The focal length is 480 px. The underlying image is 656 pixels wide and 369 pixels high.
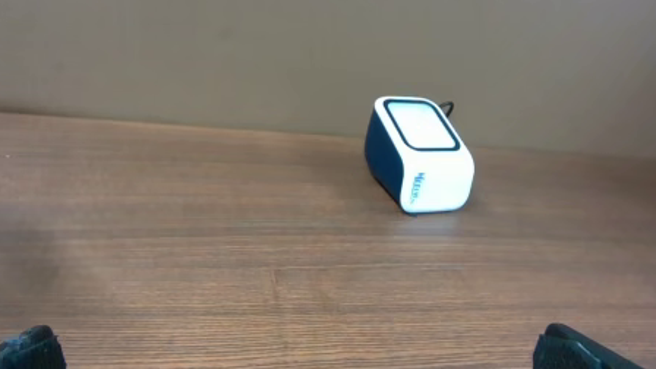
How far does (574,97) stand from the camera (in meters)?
0.71

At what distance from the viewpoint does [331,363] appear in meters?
0.32

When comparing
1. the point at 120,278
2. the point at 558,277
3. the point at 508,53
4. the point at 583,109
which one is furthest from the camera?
the point at 583,109

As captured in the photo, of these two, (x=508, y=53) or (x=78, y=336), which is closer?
(x=78, y=336)

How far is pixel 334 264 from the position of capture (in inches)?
16.12

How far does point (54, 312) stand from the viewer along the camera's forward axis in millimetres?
306

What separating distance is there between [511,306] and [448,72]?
351mm

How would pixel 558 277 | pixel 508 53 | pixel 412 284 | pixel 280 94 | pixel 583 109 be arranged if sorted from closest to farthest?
pixel 412 284
pixel 558 277
pixel 280 94
pixel 508 53
pixel 583 109

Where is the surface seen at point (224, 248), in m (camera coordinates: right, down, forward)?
(-0.088, 0.054, 0.399)

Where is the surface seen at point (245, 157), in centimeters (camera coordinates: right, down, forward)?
(-9.7, -3.1, 55.1)

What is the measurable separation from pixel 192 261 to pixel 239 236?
0.05 metres

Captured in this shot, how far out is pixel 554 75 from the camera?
2.253 ft

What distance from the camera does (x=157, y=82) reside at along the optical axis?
567 millimetres

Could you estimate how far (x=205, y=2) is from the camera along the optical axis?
532 millimetres

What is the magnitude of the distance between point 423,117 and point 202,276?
0.30m

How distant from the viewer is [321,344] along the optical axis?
1.076ft

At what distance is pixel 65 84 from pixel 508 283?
1.731ft

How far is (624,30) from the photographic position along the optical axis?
0.67 m

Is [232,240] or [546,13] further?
[546,13]

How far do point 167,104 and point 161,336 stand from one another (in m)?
0.35

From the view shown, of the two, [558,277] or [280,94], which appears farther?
[280,94]

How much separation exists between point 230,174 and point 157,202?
93 millimetres

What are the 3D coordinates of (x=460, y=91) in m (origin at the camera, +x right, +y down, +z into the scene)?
(0.182, -0.128, 0.666)
